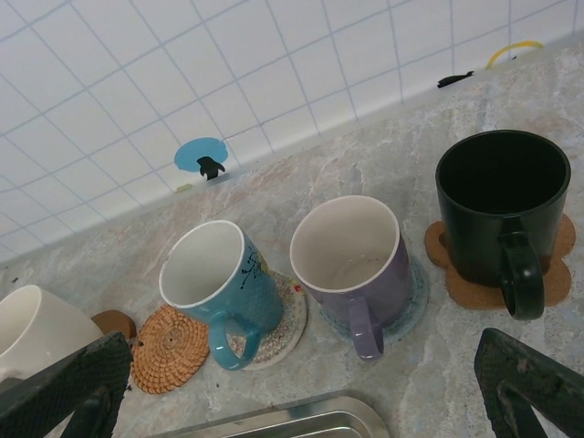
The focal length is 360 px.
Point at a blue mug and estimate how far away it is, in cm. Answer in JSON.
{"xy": [215, 278], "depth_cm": 33.9}
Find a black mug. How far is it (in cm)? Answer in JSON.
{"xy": [502, 180], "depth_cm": 28.7}
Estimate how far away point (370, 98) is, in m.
0.518
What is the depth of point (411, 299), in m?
0.308
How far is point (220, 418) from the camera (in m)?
0.319
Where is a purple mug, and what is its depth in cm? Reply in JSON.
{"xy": [349, 260], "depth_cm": 34.3}
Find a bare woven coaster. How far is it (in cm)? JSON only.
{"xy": [171, 347], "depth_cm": 38.3}
